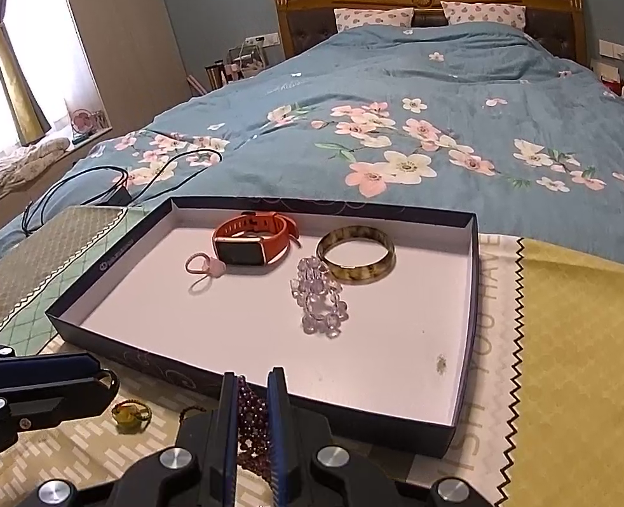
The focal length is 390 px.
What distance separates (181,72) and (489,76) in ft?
7.627

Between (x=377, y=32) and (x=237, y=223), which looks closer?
(x=237, y=223)

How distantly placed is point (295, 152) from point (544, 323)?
49.1cm

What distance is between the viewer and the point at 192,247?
358 millimetres

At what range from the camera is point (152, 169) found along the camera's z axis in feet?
2.864

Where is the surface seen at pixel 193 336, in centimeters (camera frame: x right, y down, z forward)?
(-8.3, 5.8, 26.2)

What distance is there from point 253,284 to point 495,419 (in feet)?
0.656

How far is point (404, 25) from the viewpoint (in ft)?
5.774

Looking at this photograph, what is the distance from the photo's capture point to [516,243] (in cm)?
28.7

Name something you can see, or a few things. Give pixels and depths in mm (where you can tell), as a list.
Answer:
- purple bead bracelet (252, 420)
- tortoiseshell bangle (354, 255)
- dark blue tray (470, 306): 225 mm
- orange watch (254, 239): 306 mm
- yellow-green ring (128, 414)
- clear bead bracelet (321, 303)

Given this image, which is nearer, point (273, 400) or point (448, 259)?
point (273, 400)

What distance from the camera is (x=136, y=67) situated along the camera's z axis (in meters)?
2.325

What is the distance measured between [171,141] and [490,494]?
3.669 feet

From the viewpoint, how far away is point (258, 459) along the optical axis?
11.1 centimetres

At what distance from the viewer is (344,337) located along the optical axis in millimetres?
245

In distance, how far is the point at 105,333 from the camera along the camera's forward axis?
27.5 cm

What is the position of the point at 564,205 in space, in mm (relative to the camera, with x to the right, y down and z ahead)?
(378, -78, 489)

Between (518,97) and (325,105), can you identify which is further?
(518,97)
